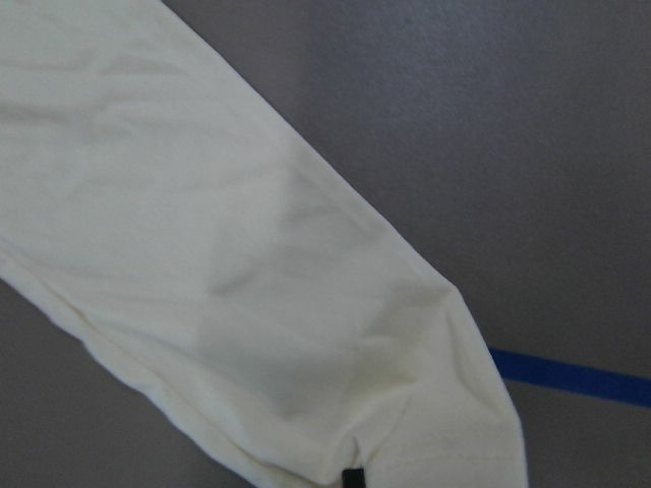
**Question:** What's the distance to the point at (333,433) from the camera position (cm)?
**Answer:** 16.9

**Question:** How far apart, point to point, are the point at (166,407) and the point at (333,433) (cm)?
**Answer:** 6.4

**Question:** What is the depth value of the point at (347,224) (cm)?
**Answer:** 17.6

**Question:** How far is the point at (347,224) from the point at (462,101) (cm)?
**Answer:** 6.3

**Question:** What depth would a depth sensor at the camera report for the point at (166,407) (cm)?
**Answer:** 17.7

